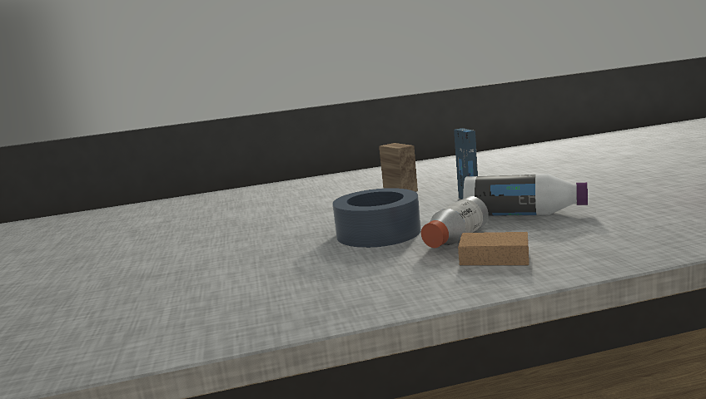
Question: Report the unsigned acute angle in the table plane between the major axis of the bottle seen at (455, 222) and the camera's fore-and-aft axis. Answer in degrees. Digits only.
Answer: 41

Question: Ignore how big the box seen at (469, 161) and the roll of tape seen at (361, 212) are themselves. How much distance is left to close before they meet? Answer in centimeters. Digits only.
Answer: 12

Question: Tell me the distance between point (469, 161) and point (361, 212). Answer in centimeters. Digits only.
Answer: 22

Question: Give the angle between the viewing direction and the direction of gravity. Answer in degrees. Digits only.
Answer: 76

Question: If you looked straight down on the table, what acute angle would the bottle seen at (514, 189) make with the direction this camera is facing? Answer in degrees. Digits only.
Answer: 69

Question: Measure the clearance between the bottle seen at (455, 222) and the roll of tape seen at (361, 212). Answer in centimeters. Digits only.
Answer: 3

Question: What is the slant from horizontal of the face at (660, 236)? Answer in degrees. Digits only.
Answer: 0

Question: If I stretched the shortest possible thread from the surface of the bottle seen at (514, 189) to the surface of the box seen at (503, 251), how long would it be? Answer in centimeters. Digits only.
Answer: 11

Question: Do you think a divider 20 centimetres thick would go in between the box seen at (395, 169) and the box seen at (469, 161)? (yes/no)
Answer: No

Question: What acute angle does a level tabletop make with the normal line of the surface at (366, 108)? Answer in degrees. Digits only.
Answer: 0

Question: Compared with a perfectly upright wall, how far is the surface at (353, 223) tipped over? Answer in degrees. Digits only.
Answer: 0

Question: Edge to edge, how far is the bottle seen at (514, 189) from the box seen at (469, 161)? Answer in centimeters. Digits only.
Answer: 3

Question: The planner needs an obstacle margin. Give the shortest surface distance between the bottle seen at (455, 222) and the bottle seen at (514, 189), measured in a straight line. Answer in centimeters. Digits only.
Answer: 3

